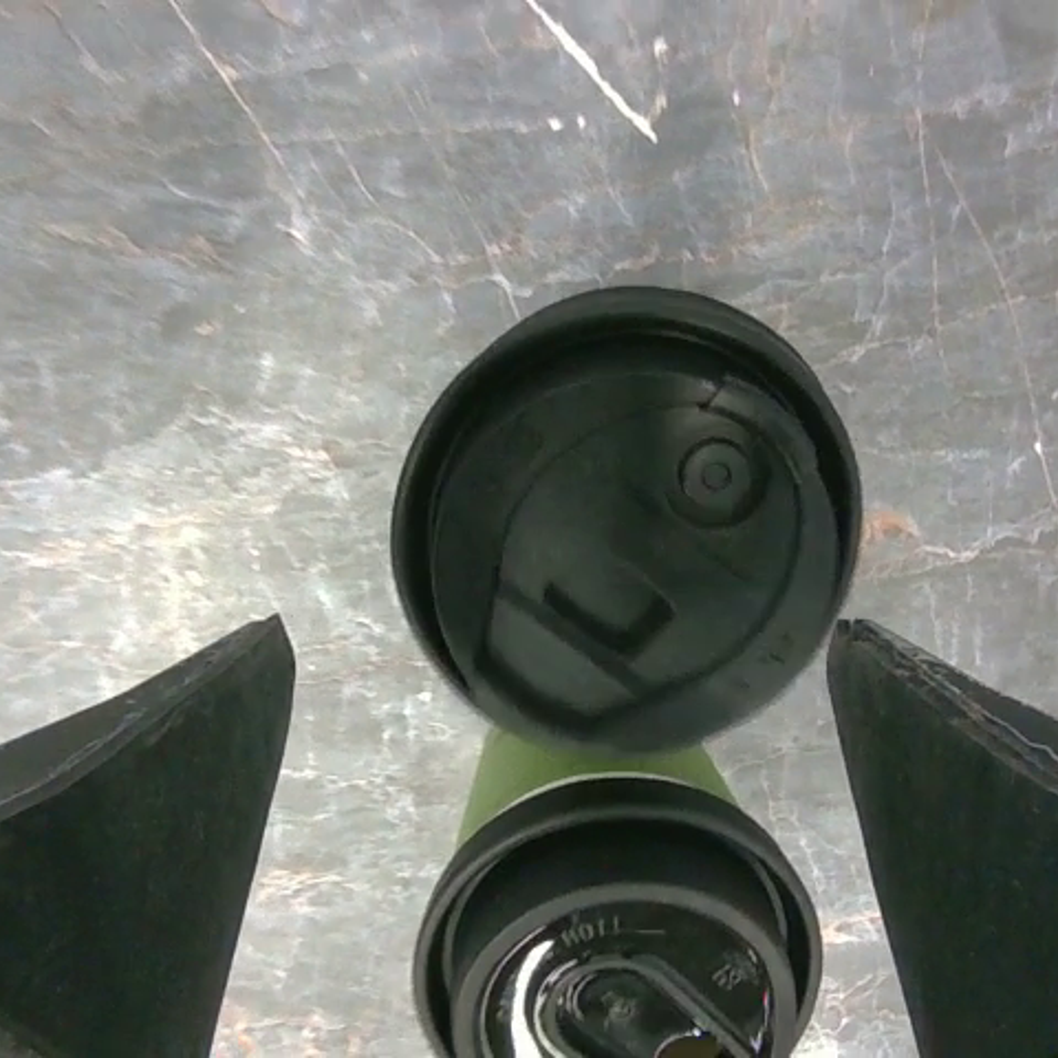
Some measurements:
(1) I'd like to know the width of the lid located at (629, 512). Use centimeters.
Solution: 8.5 centimetres
